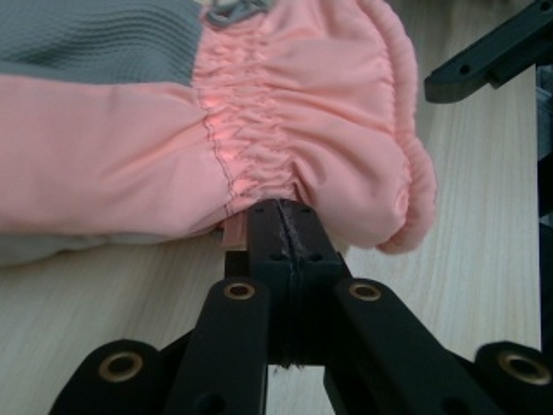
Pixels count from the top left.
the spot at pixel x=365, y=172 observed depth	9.5 centimeters
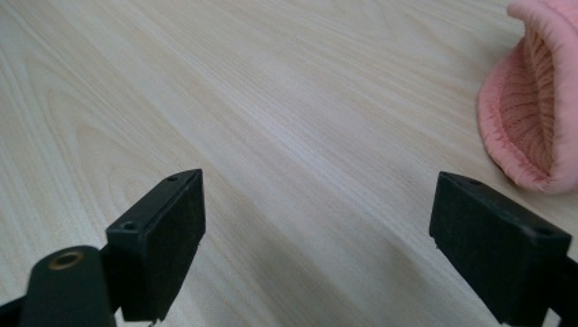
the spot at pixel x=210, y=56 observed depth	18.1 centimeters
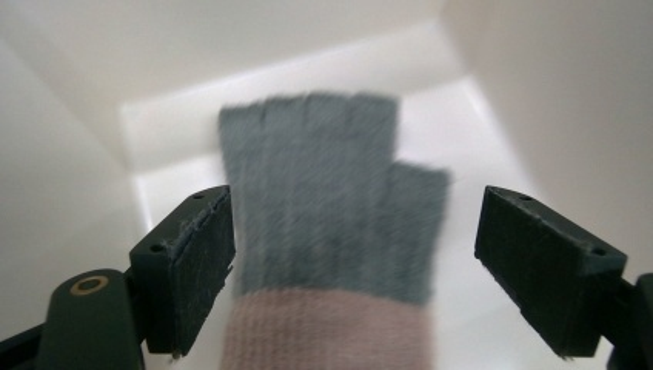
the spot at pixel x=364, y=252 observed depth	17.7 centimeters
